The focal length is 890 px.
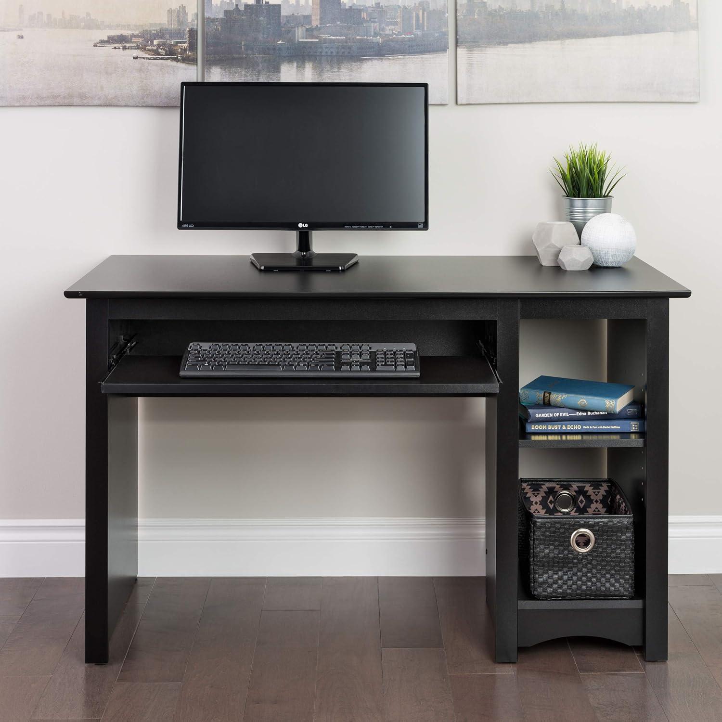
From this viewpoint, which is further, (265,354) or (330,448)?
(330,448)

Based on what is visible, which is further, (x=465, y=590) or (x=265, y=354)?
(x=465, y=590)

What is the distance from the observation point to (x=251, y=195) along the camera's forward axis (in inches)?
95.8

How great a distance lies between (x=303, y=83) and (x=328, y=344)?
76cm

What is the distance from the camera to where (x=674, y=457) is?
276 cm

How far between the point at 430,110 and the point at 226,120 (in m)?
0.59

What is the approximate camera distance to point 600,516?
2.25 m

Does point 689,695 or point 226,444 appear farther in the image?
point 226,444

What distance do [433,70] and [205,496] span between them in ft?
4.74

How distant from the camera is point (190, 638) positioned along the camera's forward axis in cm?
235

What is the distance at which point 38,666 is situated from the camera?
222 centimetres

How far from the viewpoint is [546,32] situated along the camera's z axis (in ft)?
8.35

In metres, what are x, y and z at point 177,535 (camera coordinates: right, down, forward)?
(-0.57, 0.54, 2.74)

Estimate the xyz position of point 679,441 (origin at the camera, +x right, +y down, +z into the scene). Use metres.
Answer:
(0.99, 0.25, 2.75)

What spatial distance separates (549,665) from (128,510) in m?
1.23

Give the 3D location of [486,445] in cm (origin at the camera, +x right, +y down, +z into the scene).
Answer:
(36, 25, 256)

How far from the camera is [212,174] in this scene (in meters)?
2.43

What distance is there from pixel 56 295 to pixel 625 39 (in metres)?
1.83

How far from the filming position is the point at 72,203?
262 cm

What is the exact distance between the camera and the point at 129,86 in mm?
2555

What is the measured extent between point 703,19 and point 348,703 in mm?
2102
